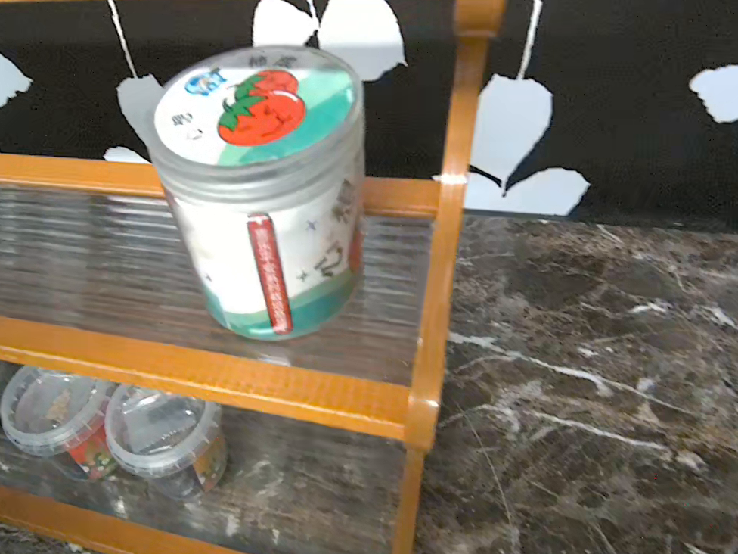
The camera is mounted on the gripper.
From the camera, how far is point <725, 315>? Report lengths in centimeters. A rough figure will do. about 44 centimeters
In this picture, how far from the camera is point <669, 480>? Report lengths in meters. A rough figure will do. about 0.35 meters
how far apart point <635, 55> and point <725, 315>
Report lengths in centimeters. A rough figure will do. about 20 centimeters
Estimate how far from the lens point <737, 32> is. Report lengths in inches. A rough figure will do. about 17 inches
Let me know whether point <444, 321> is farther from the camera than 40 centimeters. no
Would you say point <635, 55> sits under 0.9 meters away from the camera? yes
